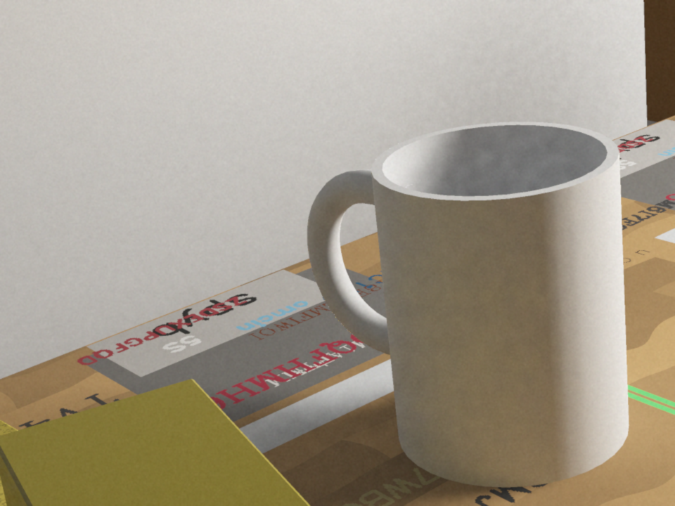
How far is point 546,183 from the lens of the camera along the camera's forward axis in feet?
1.315

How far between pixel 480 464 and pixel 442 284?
5.2 cm

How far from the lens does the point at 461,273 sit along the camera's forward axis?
1.154ft

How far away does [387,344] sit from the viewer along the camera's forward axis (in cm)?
41.6

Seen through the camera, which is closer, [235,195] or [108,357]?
[108,357]

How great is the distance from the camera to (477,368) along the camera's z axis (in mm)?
360

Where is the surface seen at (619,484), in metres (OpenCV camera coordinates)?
(0.074, 0.061, 0.367)

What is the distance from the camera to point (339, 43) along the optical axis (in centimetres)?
76.8

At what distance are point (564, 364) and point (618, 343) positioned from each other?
0.86 inches

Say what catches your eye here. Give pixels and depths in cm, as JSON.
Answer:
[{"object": "mug", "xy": [492, 296], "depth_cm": 35.2}]

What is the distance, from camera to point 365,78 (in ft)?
2.577

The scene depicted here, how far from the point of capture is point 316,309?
496 millimetres

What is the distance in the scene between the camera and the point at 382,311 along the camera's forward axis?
1.600 ft

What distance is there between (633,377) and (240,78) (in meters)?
0.364

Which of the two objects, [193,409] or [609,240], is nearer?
[193,409]

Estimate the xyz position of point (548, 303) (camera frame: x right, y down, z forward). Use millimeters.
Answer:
(53, 13, 353)

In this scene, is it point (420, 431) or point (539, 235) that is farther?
point (420, 431)

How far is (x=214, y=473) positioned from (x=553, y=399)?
5.19 inches
